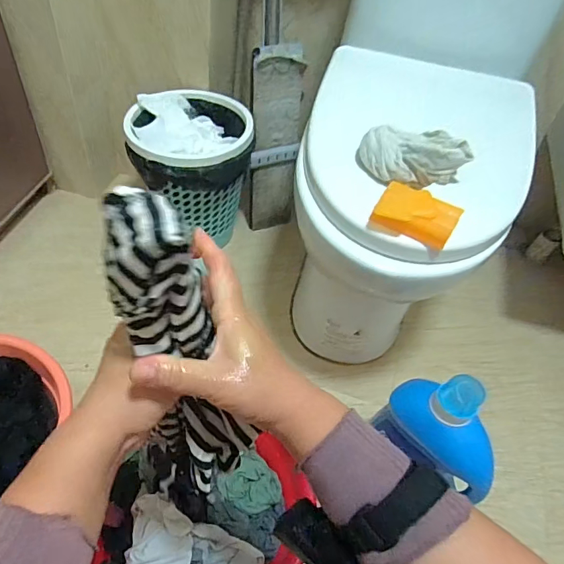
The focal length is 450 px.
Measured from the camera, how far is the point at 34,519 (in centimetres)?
23.1

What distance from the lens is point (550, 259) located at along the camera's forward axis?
1210 mm

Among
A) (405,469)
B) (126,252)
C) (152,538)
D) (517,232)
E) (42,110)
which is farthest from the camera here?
(517,232)

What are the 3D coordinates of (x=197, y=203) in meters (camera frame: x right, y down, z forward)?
(-0.189, -0.162, 0.985)

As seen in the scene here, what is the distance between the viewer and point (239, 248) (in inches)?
45.74

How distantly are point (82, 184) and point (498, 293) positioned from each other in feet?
3.60

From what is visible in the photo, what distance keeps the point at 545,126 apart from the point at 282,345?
0.79 m

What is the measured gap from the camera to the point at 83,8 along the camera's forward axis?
37.91 inches

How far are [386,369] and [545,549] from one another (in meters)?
0.43

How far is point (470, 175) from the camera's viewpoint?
3.043 feet

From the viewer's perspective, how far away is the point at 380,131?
680mm

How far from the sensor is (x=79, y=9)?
37.56 inches

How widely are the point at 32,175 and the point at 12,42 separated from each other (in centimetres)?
28.3

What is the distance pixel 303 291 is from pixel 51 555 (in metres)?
0.83

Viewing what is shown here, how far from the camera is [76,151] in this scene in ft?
3.70

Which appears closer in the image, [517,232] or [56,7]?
[56,7]

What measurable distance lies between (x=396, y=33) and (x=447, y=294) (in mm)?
555

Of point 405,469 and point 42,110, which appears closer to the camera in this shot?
point 405,469

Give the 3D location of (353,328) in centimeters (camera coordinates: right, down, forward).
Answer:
(13.8, 10.1, 92.1)

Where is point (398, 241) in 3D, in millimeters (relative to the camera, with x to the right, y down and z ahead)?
(148, -47, 620)

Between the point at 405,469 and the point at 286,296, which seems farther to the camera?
the point at 286,296

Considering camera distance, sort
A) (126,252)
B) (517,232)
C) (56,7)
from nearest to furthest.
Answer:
1. (126,252)
2. (56,7)
3. (517,232)

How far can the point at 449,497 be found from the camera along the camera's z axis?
27.2cm
